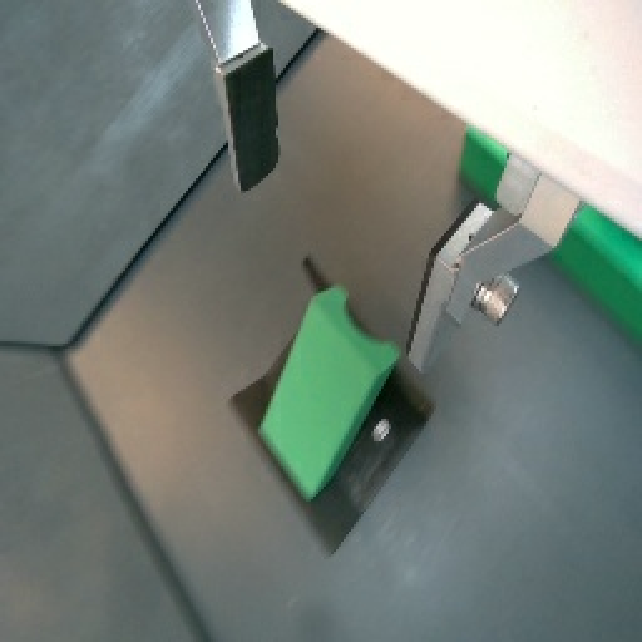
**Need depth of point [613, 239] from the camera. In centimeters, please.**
around 26.8 centimeters

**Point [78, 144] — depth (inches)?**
around 14.5 inches

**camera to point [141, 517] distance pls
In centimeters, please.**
around 35.3 centimeters

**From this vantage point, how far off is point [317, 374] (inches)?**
around 10.5 inches

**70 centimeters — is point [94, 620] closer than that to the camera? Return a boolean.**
true

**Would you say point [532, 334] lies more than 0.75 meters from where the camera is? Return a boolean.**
false

